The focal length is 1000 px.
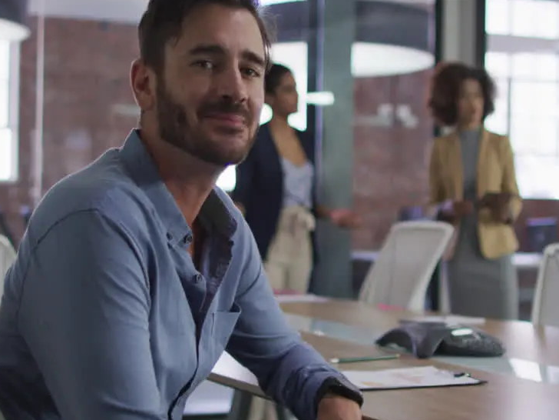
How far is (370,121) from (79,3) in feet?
6.02

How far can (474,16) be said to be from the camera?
20.4ft

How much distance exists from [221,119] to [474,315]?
139 inches

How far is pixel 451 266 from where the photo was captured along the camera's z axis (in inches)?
190

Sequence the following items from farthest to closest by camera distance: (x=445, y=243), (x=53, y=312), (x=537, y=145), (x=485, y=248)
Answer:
1. (x=537, y=145)
2. (x=485, y=248)
3. (x=445, y=243)
4. (x=53, y=312)

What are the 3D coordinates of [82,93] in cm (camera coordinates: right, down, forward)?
(-103, -61, 532)

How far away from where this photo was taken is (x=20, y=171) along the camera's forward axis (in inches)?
205

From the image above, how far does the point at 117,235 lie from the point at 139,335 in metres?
0.13

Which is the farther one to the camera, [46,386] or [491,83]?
[491,83]

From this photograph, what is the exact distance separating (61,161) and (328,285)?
1.77 meters

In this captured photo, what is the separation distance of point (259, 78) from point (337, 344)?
0.97 meters

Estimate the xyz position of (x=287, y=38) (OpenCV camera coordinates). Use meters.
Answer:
(0.05, -1.00, 5.82)

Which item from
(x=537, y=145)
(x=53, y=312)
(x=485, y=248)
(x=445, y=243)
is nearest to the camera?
(x=53, y=312)

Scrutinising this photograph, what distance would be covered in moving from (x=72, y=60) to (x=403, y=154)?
2.08m

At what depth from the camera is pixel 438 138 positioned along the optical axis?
196 inches

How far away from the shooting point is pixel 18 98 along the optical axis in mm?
5216

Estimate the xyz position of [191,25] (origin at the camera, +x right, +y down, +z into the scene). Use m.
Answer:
(-0.13, -0.28, 1.53)

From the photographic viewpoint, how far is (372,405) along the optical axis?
161 cm

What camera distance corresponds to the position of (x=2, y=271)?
3.35m

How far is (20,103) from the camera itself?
522 cm

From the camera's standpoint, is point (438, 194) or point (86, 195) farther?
point (438, 194)

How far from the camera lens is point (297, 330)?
8.83ft

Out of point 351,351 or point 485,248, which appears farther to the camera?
point 485,248
